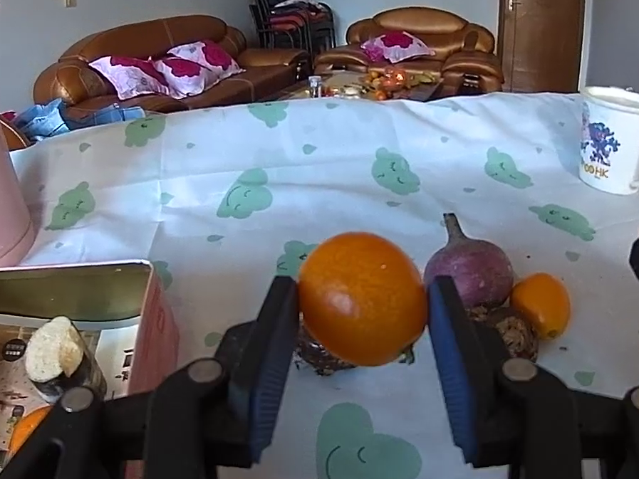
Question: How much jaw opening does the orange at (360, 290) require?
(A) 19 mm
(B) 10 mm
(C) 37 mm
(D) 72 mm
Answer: C

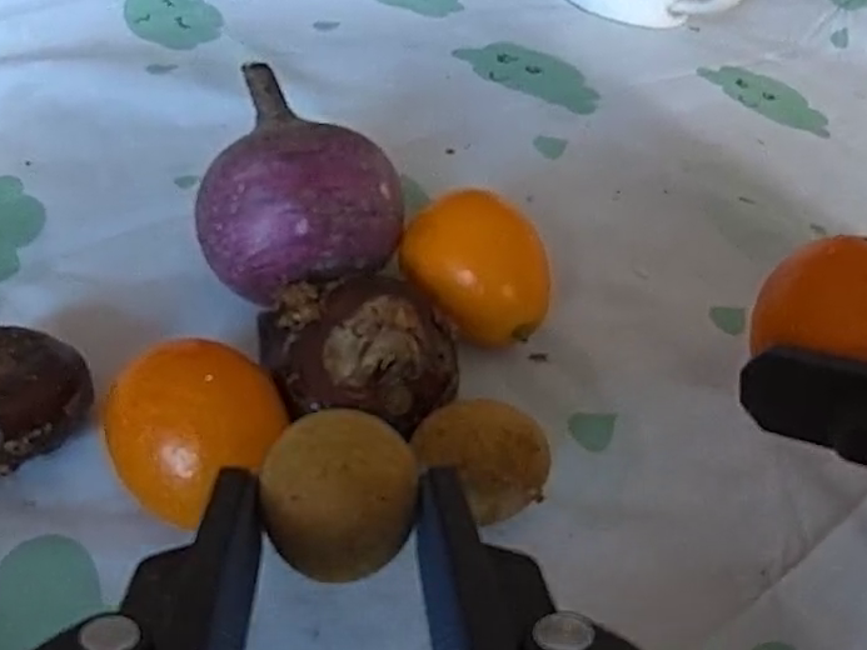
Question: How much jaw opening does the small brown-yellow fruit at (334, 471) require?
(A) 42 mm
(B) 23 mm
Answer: B

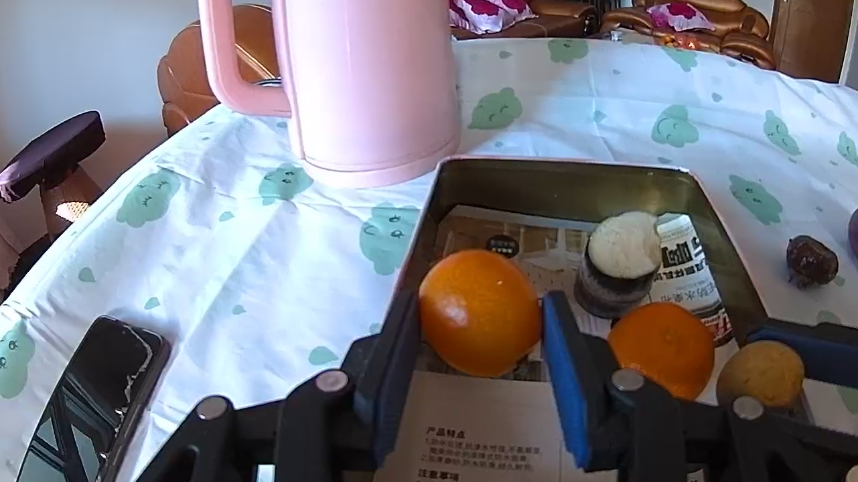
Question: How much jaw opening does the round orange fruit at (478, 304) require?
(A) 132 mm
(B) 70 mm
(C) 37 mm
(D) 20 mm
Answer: C

